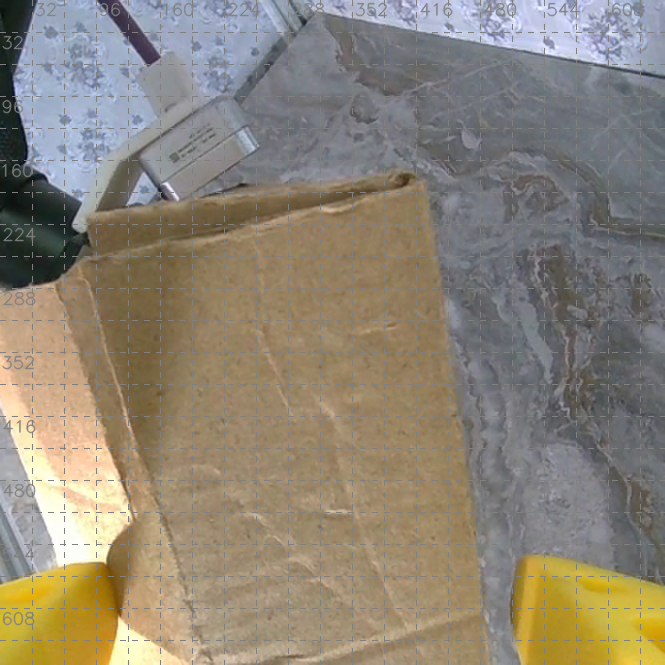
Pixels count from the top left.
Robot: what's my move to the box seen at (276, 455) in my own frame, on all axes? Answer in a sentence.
The TCP reaches the box seen at (276, 455) after a tool-frame translation of 0.5 centimetres to the left, 2.8 centimetres up and 0.5 centimetres back.
